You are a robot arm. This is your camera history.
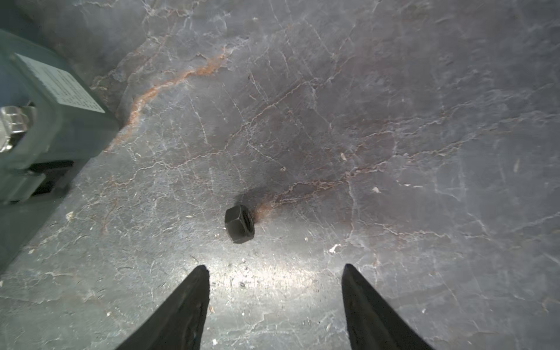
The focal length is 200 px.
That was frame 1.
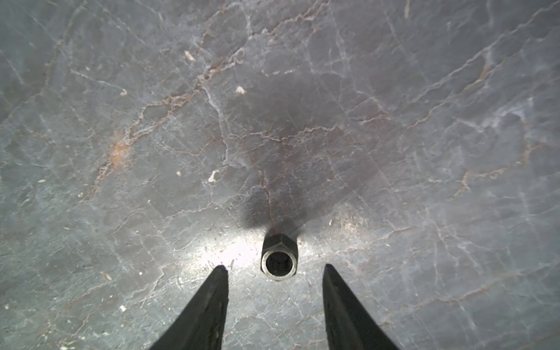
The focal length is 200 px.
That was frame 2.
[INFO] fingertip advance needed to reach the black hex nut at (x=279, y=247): 1.6 cm.
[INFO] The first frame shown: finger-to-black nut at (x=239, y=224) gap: 3.7 cm.
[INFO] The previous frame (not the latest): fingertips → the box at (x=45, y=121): 13.3 cm.
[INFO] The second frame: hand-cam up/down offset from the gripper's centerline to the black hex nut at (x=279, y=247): Up 0.3 cm.
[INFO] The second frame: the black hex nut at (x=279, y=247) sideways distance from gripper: Right 0.4 cm.
